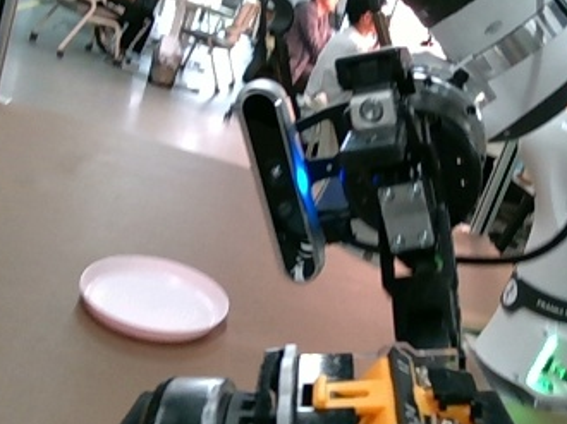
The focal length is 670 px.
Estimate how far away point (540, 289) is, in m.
0.963
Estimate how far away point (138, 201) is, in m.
1.145
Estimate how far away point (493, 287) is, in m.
1.372
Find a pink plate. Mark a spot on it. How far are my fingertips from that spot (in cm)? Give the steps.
Where the fingertips would meet: pixel (322, 417), depth: about 16.4 cm
Pink plate: pixel (150, 299), depth: about 83.4 cm
Forward = object depth - fingertip depth = 83.4 - 16.4 = 67.0 cm
Right of the fingertips: about -25.8 cm
Down from the fingertips: about 10.6 cm
Straight-line distance = sqrt(forward^2 + right^2 + down^2) = sqrt(67.0^2 + (-25.8)^2 + 10.6^2) = 72.6 cm
